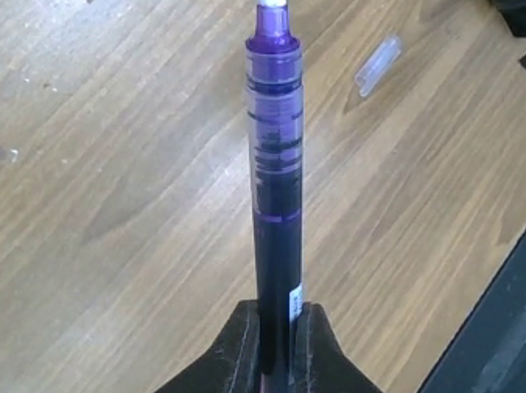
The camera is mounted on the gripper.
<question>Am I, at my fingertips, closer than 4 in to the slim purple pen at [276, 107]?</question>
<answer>Yes.</answer>
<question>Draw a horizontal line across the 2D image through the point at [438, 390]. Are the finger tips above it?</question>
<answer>Yes.</answer>
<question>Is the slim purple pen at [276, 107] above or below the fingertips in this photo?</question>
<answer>Above.</answer>
